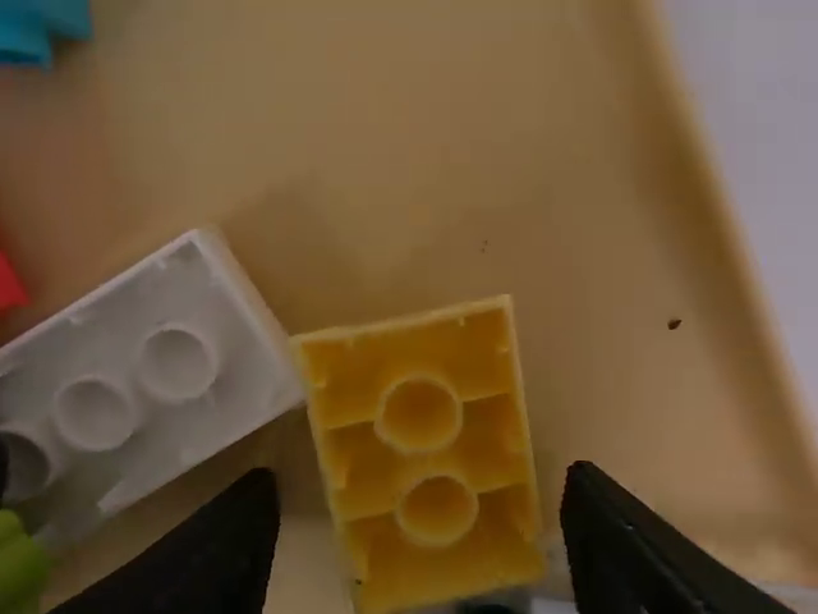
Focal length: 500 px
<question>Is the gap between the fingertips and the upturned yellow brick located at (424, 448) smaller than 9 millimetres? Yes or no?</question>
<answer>no</answer>
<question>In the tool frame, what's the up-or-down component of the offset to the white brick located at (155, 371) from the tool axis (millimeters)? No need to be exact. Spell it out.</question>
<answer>up: twenty-eight millimetres</answer>
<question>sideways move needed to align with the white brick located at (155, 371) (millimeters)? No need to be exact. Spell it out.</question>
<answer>left: forty-four millimetres</answer>
